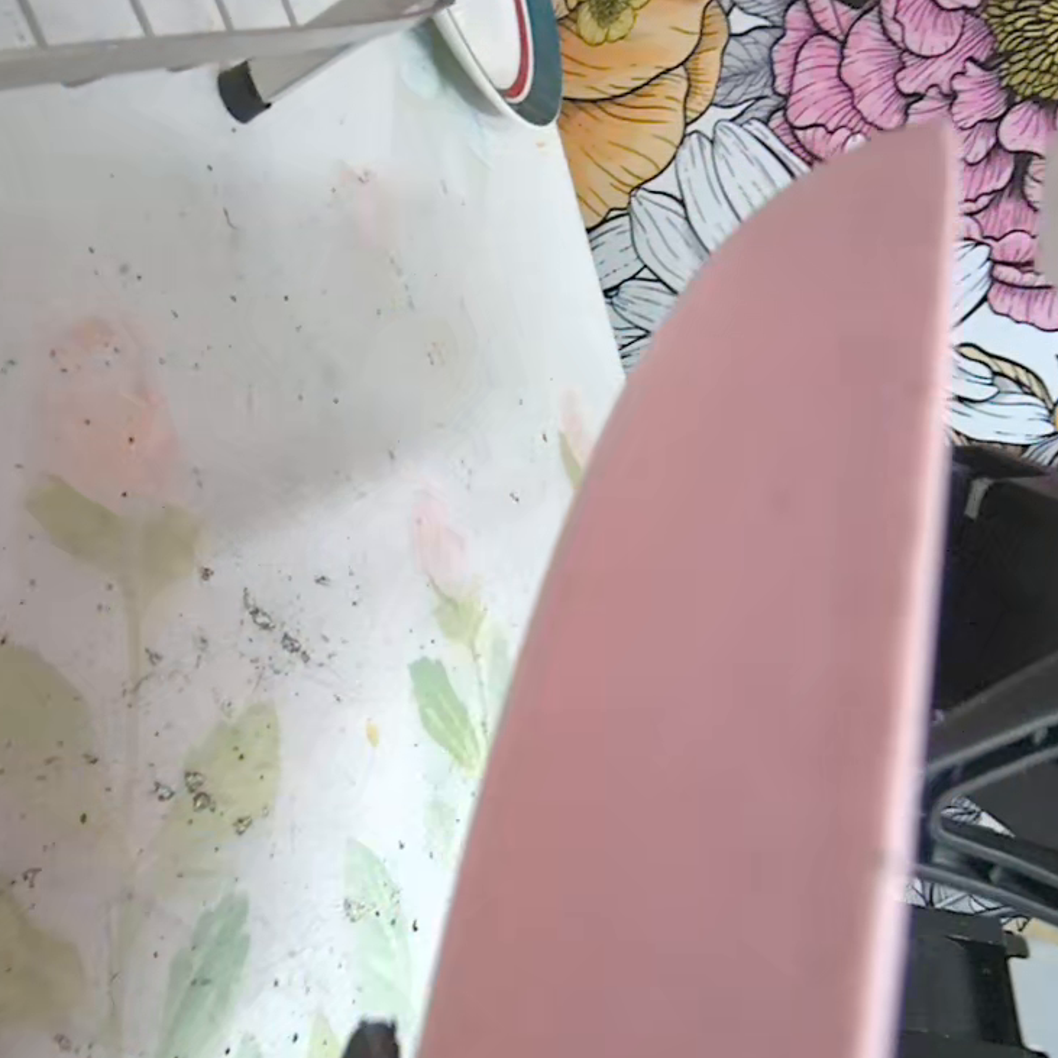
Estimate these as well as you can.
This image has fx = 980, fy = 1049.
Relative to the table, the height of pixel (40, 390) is 0 mm.
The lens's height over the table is 185 mm.
